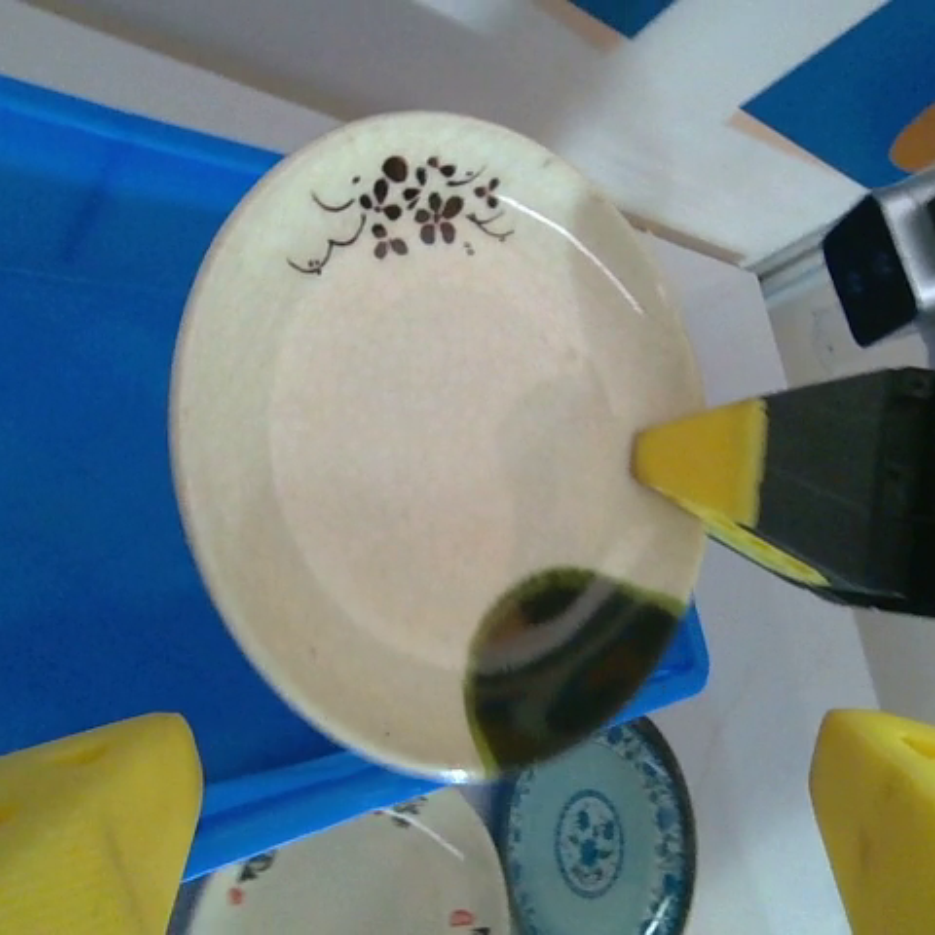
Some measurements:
**how far left or right do the fingers have to go to be in line with the saturated blue bin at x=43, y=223
Report lengths in centimeters. Use signs: + is left.**
17.1

**Is the cream plate at x=433, y=339 on the gripper's right or left side?**
left

**How far ahead of the fingertips is the cream plate at x=433, y=339, measured along the gripper's pointing direction (centimeters)?**
11.2

**Is the blue plate at x=597, y=828 left or right of the robot hand?**
right

